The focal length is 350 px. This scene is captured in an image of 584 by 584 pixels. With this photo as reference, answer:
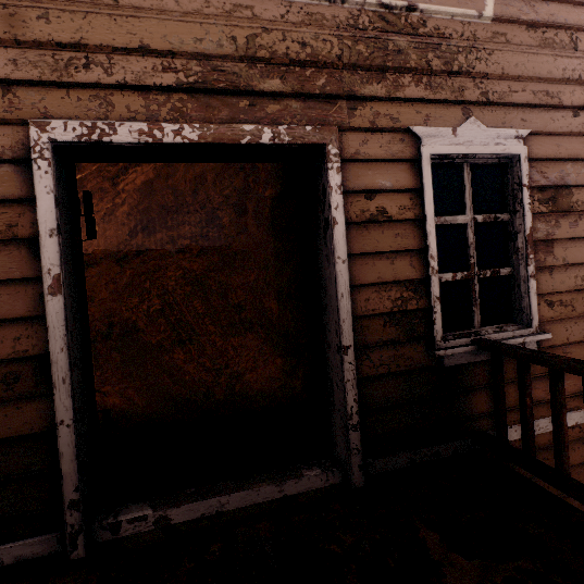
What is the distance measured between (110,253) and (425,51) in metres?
3.79

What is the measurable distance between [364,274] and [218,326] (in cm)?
266

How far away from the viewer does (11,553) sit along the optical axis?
1.88 metres

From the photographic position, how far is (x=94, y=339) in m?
4.10

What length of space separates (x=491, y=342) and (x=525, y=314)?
22.3 inches

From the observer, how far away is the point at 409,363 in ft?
8.37

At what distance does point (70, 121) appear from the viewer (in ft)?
5.70

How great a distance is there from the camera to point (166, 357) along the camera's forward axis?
4388 millimetres

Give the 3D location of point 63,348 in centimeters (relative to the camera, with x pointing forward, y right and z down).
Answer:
(180, -121, 30)

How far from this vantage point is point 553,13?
2786mm

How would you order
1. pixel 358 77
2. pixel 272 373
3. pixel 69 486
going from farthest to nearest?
pixel 272 373
pixel 358 77
pixel 69 486

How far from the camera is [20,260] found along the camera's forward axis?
181 centimetres

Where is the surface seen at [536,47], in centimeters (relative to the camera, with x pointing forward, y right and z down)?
(277, 195, -196)

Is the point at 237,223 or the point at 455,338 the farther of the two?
the point at 237,223

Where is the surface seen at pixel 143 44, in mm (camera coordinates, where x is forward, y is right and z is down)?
(1913, -874, -1454)

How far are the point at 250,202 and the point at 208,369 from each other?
2.66 meters

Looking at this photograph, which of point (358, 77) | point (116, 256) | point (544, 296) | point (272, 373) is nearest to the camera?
point (358, 77)

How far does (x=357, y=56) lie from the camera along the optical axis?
2306 mm

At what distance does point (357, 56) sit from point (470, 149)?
1062 mm

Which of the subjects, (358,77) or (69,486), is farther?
(358,77)

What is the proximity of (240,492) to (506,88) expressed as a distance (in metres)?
3.48

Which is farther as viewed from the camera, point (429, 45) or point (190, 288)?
point (190, 288)

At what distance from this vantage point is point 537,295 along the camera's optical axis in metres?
2.87
